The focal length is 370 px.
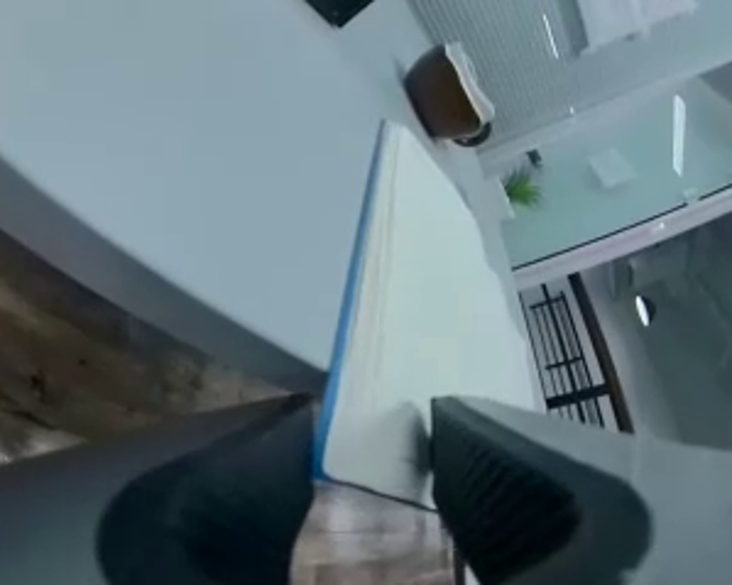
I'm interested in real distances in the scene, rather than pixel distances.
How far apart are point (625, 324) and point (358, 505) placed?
4.820 metres

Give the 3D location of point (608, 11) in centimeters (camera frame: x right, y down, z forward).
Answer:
(81.4, -89.3, 84.7)

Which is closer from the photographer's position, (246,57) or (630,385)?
(246,57)

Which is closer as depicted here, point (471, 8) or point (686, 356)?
point (471, 8)

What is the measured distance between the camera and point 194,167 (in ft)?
0.264

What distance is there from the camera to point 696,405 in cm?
358.0

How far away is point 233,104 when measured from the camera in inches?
3.84

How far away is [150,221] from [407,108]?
287 mm

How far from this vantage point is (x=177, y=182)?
7.5 centimetres

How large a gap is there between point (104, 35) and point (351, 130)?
0.126 meters

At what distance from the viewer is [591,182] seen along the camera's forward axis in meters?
1.967

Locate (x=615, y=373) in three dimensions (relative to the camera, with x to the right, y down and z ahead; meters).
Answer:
(1.297, 0.472, 1.743)

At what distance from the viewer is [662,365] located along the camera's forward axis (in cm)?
401.6

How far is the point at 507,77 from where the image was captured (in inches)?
43.23

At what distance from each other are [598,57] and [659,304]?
15.159 feet

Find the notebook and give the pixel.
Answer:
(392, 324)

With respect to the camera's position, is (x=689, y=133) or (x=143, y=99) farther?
(x=689, y=133)

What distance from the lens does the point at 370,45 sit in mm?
259
